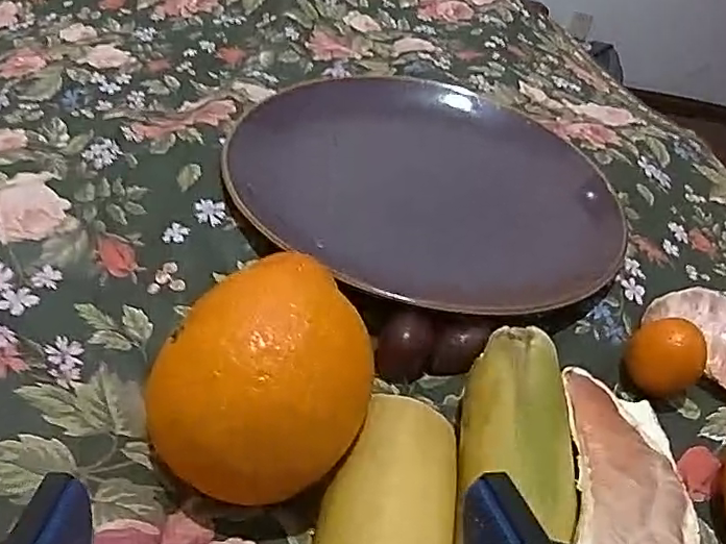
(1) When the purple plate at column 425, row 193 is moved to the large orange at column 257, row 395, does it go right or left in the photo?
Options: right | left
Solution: left
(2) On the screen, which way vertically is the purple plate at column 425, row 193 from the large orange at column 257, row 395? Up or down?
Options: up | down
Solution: up
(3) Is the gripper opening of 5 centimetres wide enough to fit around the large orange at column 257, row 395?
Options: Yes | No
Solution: No
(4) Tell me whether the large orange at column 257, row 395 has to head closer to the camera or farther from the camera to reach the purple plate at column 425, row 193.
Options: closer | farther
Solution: farther
